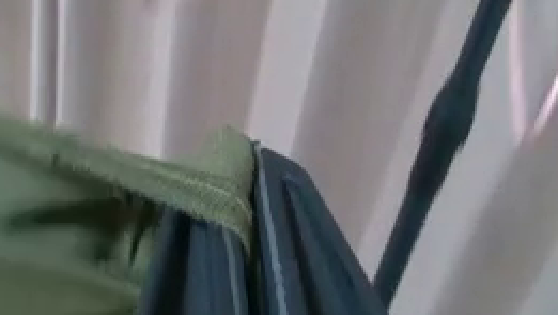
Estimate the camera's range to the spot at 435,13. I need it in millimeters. 697 mm
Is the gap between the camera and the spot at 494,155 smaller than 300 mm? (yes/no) no
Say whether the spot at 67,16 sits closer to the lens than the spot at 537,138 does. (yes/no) no
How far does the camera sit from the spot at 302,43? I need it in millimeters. 781 mm
